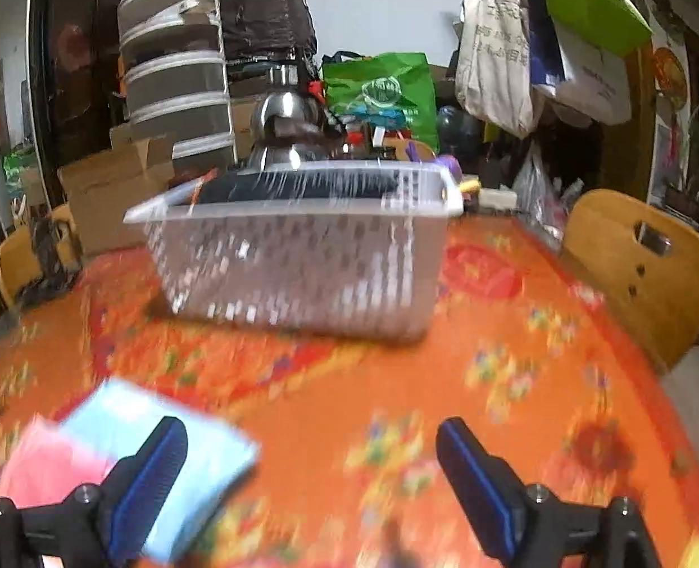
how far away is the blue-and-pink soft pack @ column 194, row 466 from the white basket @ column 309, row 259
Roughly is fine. 17 cm.
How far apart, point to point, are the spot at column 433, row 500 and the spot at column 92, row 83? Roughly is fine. 157 cm.
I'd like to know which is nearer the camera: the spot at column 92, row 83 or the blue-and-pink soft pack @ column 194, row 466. The blue-and-pink soft pack @ column 194, row 466.
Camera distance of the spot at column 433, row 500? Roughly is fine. 17 cm.
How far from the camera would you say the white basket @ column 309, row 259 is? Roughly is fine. 26 cm.
